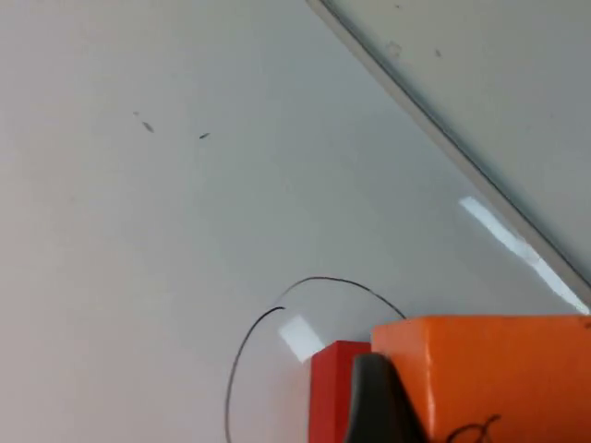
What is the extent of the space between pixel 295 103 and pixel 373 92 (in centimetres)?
6.2

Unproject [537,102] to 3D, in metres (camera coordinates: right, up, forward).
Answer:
(0.194, 0.105, 0.463)

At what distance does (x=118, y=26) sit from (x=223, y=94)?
8.9 cm

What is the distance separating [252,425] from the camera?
0.308 meters

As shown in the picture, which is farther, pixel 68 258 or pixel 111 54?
pixel 111 54

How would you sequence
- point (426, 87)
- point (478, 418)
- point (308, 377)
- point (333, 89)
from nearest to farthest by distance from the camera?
point (478, 418) < point (308, 377) < point (333, 89) < point (426, 87)

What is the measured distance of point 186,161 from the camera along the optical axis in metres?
0.366

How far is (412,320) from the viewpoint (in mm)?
108

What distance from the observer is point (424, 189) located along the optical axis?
39.6 cm

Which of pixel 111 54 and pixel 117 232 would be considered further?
pixel 111 54

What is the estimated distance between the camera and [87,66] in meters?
0.381

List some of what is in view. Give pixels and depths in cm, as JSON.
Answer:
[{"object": "orange cube", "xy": [489, 374], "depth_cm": 9.8}, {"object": "circle", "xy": [323, 281], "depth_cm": 35.1}, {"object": "red cube", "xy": [337, 392], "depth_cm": 26.2}]

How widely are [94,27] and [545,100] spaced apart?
351 mm

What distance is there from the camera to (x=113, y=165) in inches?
13.97

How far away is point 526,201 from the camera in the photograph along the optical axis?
1.373ft

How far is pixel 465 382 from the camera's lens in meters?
0.098

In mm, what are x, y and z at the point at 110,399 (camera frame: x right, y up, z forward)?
(-99, -88, 300)

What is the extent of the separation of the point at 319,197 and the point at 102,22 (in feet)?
0.644
